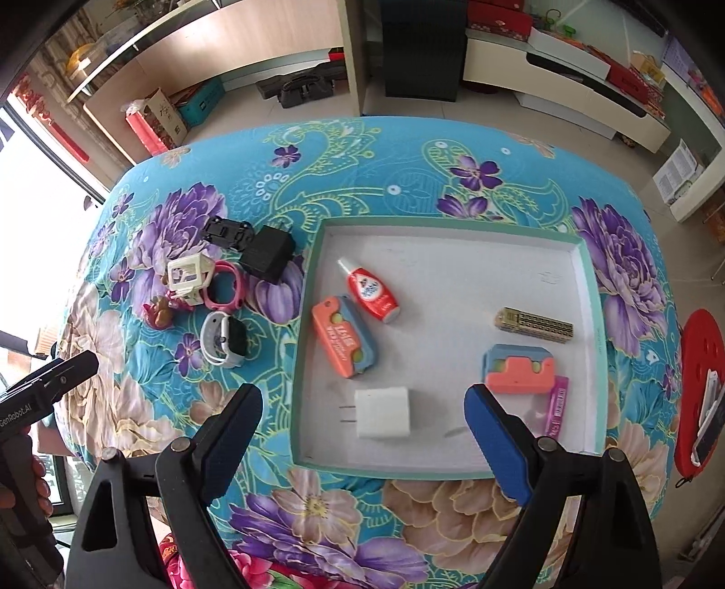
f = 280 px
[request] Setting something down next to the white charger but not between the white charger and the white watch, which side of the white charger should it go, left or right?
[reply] Right.
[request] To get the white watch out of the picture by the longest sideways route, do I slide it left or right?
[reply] Right.
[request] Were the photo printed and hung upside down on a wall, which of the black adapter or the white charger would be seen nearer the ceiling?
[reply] The white charger.
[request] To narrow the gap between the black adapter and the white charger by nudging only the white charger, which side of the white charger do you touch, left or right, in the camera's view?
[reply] Right.
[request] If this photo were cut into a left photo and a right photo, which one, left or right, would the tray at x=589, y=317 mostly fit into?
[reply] Right.
